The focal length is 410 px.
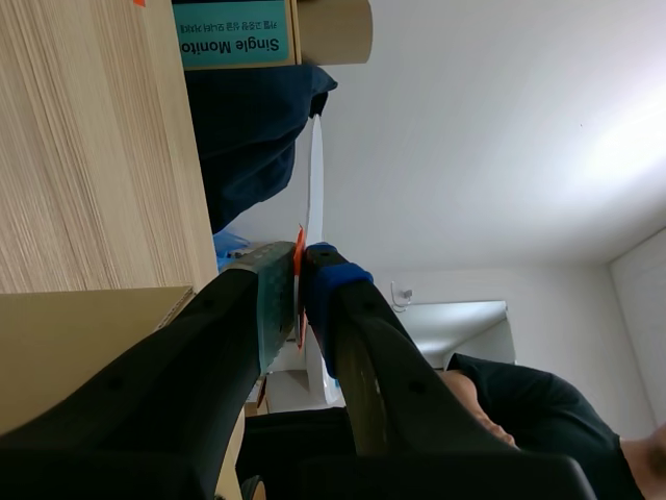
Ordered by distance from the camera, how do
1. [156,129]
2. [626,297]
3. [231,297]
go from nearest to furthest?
1. [231,297]
2. [156,129]
3. [626,297]

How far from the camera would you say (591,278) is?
97.58 inches

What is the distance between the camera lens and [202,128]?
475 millimetres

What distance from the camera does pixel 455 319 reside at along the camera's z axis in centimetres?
263.6

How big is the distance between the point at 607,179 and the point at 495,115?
2.199ft

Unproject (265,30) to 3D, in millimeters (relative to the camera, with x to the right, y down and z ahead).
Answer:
(-85, -249, 464)

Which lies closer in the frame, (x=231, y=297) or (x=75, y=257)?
(x=231, y=297)

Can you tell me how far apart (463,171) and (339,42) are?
1.183m

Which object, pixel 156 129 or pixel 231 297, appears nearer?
pixel 231 297

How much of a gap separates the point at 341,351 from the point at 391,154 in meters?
1.471

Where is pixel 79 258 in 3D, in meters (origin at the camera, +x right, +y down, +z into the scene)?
(-0.160, 0.007, 0.248)

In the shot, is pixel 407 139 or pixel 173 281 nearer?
pixel 173 281

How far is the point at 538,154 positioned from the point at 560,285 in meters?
1.316

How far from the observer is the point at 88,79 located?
263mm

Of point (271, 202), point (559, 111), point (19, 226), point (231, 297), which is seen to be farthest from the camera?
point (271, 202)

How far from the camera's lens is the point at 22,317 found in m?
0.148

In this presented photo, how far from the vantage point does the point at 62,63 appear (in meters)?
0.239

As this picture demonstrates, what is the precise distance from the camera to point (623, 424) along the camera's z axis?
2254mm

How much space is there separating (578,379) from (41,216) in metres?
2.743

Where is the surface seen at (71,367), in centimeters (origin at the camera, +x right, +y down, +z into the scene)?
(-8.0, 3.6, 12.0)

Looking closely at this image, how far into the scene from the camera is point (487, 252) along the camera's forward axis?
230.1 cm

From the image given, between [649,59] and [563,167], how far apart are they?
1.613ft

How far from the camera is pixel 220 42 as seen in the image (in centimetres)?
46.1
